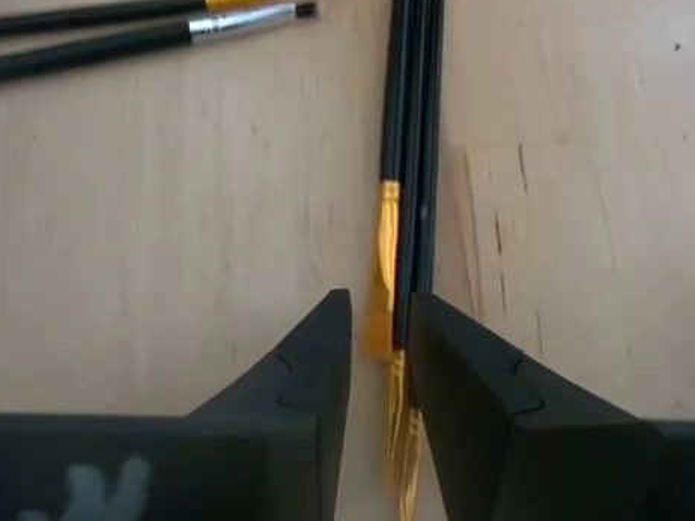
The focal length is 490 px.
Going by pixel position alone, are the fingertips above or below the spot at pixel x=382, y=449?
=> above
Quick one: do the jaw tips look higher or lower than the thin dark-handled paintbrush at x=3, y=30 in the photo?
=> lower
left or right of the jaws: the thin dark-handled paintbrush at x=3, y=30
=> left
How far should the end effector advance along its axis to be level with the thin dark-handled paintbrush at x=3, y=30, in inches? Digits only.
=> 2.0
